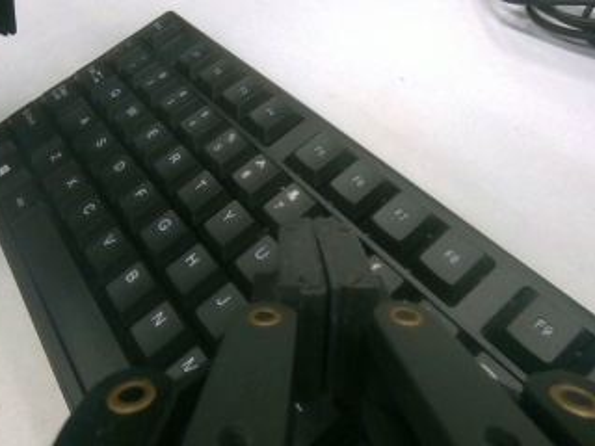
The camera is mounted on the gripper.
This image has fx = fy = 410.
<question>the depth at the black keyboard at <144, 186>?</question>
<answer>5.9 in</answer>
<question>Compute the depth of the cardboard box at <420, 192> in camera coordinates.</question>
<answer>This photo doesn't show any cardboard box.</answer>
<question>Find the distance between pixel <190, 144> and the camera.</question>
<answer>6.3 in</answer>
